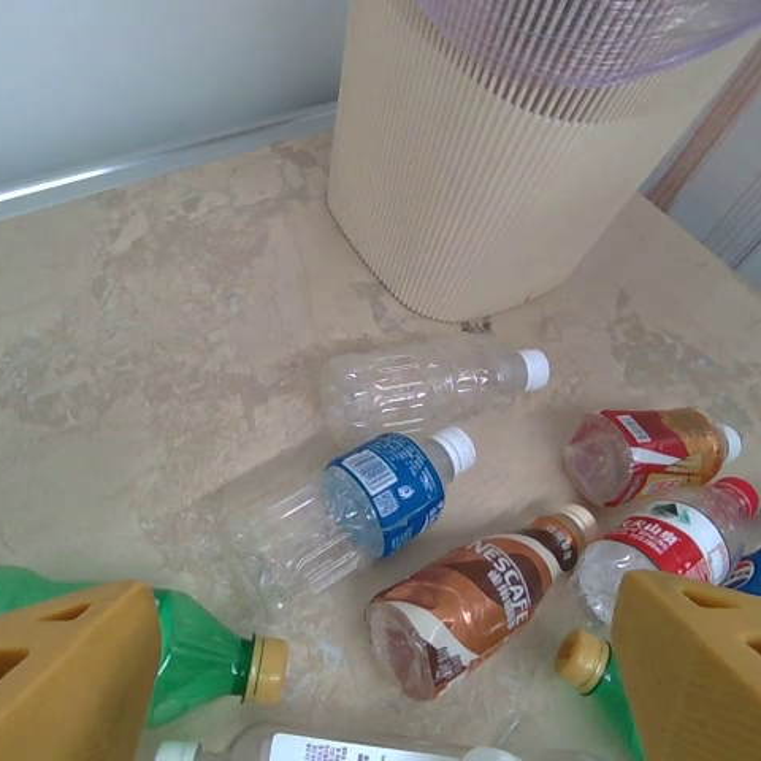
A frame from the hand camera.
Question: Pretend the robot grabs the brown-labelled bottle located at <470, 611> and brings it to the blue-labelled bottle located at <351, 511>. Does the gripper carry it left or right in the frame?
Answer: left

Question: hand left of the green bottle located at <200, 650>? Write 1 for yes and 0 for no.
Answer: 0

Question: Should the gripper move down or up in the image to line up with the green bottle located at <200, 650>?
Answer: down

Question: Would the fingertips move past the brown-labelled bottle located at <470, 611> with the gripper advancing 30 cm? Write 1 for yes and 0 for no.
Answer: 1

